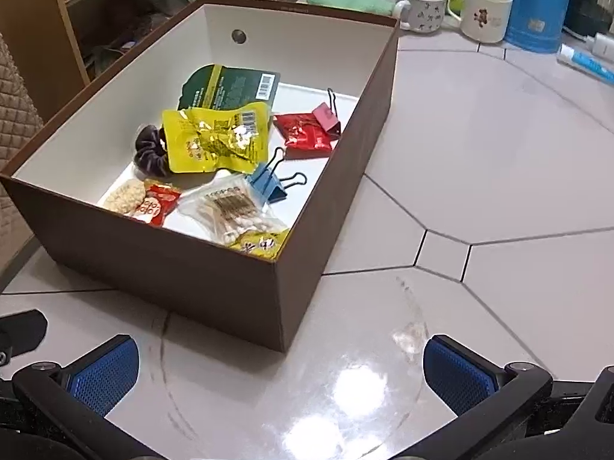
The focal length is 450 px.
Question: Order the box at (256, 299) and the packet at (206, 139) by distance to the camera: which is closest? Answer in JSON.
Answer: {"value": "box"}

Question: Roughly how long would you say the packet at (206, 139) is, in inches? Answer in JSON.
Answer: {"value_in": 4.0}

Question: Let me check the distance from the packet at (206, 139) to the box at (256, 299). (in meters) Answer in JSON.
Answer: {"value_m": 0.220}

